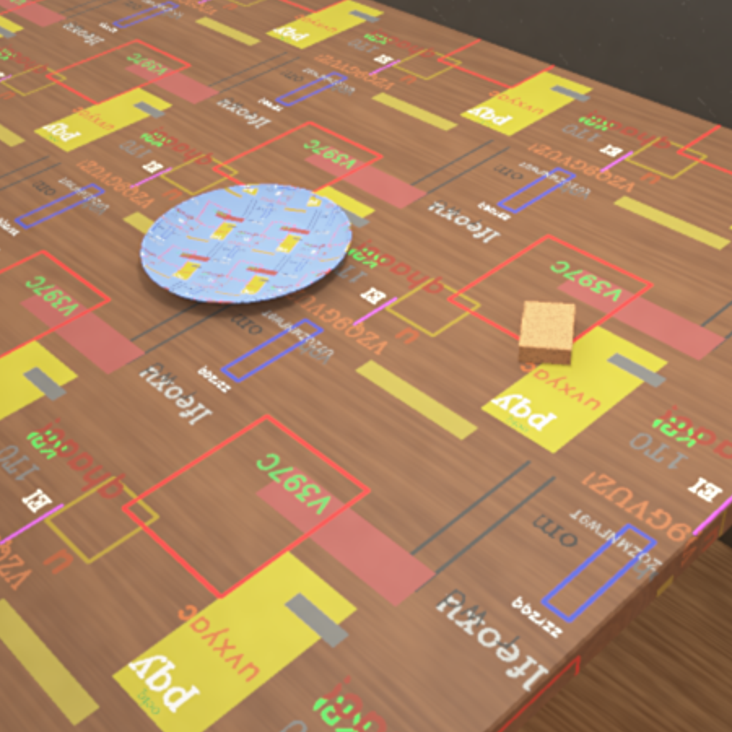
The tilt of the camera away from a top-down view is 50°.
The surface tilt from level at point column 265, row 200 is 22°.
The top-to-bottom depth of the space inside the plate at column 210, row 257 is 1.3 centimeters.
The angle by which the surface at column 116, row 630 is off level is 0°.
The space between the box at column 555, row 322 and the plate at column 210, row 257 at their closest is 16.5 centimeters.
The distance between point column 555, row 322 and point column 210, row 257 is 31.8 centimeters.
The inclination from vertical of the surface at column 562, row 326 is 90°.
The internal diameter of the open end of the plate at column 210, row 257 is 18.3 centimeters.
